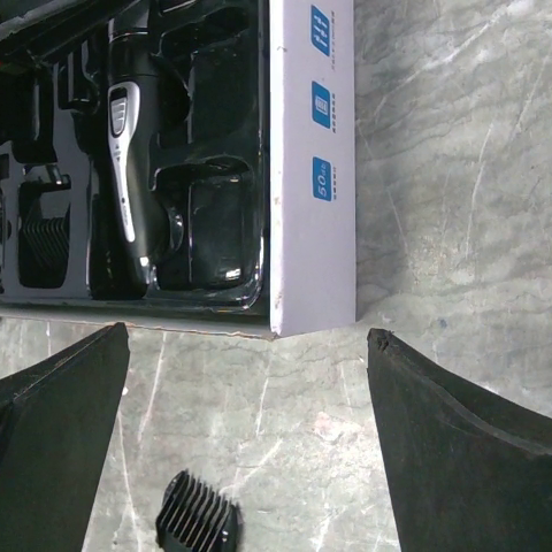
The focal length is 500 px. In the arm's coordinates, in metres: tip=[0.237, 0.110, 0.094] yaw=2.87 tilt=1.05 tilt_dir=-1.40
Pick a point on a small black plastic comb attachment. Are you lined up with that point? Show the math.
Small black plastic comb attachment: pixel (198, 522)
Going straight down, the gripper lands at: (296, 329)
Gap right in the picture ≈ -0.098 m
Gap up in the picture ≈ -0.113 m
Picture right, in the arm's axes = (cos(yaw), sin(yaw)) = (cos(2.87), sin(2.87)) = (-0.963, 0.268)
Picture up, in the arm's axes = (-sin(yaw), cos(yaw)) = (-0.268, -0.963)
Move = gap right * picture right + gap up * picture up = -0.098 * (-0.963, 0.268) + (-0.113) * (-0.268, -0.963) = (0.125, 0.083) m
Target = tip + move = (0.237, 0.110) + (0.125, 0.083) = (0.362, 0.193) m
Length of the move = sqrt(0.125^2 + 0.083^2) = 0.150 m
Lined up (within 0.02 m)? 0.150 >= 0.02, so no
